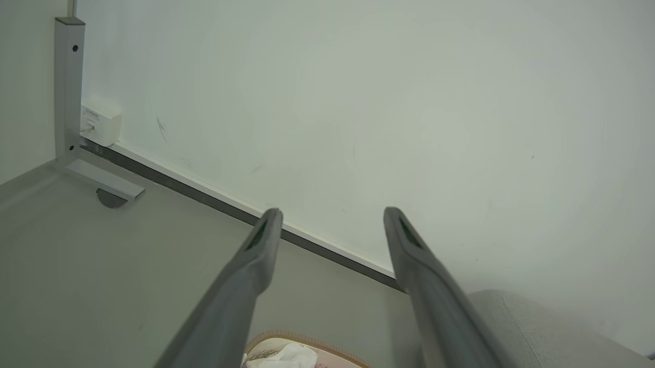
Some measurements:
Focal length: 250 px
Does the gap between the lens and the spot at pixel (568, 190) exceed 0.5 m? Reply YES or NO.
YES

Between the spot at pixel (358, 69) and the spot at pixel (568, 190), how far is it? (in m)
0.664 m

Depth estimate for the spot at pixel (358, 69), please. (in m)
0.564 m

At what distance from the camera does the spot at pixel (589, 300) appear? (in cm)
87.5 cm

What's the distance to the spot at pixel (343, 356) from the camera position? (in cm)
45.3 cm

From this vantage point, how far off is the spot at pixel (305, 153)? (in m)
0.666 m

